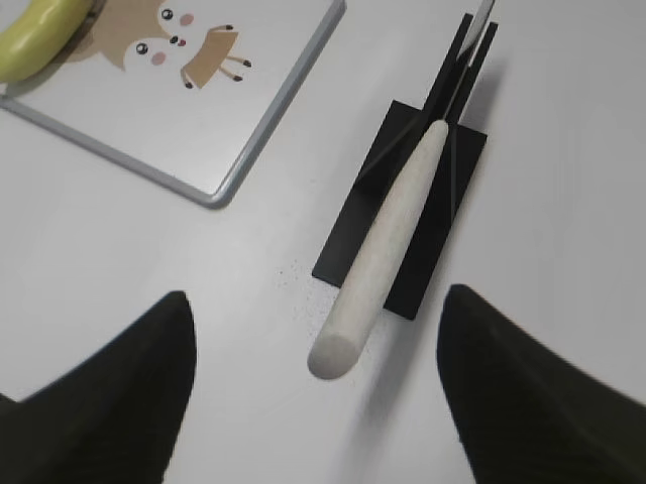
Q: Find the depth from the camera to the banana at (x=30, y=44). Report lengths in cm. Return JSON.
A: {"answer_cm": 38.1}
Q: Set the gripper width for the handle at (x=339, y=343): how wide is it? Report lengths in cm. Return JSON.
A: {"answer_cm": 1.8}
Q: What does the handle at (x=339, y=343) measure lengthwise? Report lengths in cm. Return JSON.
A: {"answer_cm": 13.1}
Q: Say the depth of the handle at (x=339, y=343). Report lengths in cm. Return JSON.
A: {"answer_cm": 19.2}
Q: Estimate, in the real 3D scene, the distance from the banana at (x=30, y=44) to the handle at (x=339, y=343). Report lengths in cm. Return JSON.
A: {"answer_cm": 34.9}
